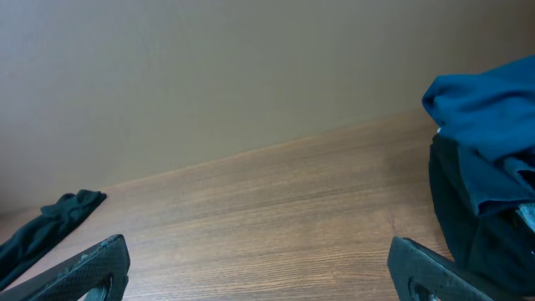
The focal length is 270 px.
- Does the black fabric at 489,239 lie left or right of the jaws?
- The lateral correction needed for the black fabric at 489,239 is to the right.
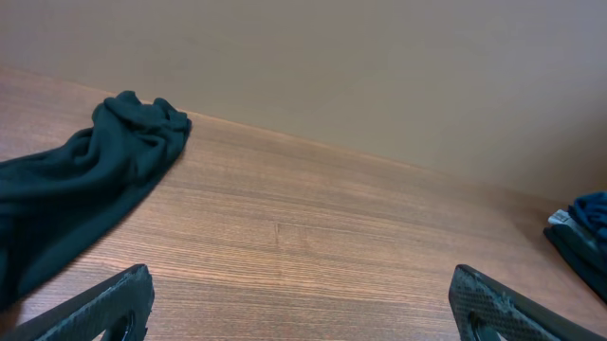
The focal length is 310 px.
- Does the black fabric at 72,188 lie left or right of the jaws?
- The lateral correction needed for the black fabric at 72,188 is to the left.
